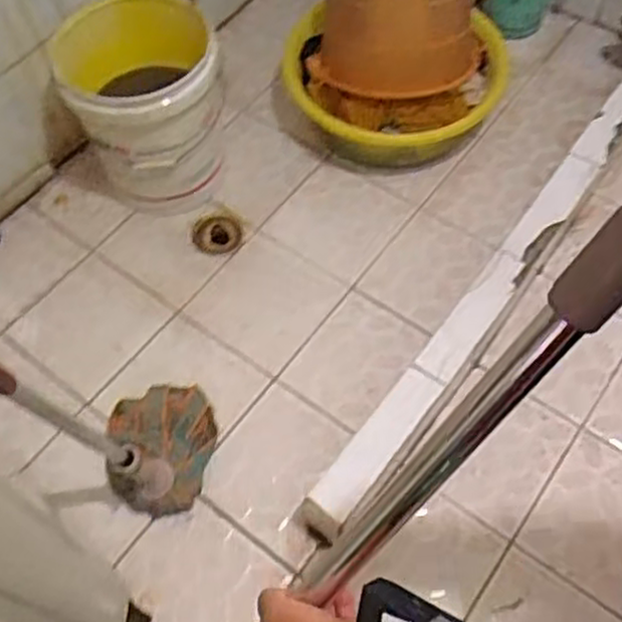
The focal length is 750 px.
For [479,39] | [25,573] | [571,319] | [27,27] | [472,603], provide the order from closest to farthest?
[571,319]
[25,573]
[472,603]
[27,27]
[479,39]

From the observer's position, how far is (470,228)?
1.552 metres

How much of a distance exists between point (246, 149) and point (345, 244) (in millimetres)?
306

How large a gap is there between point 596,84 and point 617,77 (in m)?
0.067

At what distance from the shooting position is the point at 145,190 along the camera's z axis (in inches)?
58.81

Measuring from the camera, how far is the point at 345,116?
1.489m

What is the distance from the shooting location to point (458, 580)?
3.950ft

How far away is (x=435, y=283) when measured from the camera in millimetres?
1483

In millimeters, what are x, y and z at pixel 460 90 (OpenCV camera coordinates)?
(318, -469, 1574)

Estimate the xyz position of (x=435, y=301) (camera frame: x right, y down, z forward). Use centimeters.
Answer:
(24.2, -2.0, 145.5)

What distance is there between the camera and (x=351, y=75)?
4.938 feet

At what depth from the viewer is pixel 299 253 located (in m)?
1.536

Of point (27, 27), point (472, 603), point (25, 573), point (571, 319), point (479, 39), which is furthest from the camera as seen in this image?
point (479, 39)

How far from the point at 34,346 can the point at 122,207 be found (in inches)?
13.50

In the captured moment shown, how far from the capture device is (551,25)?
5.883 feet

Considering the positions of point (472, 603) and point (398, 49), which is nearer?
point (472, 603)

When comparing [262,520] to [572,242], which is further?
[572,242]

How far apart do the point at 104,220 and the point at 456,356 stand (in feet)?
2.572

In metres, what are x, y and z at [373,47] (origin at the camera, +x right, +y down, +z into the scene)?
(0.126, -0.534, 1.494)

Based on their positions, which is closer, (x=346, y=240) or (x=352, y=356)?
(x=352, y=356)

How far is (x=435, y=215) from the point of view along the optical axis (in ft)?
5.177

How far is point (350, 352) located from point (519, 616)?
0.522m

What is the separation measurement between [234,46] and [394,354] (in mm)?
807
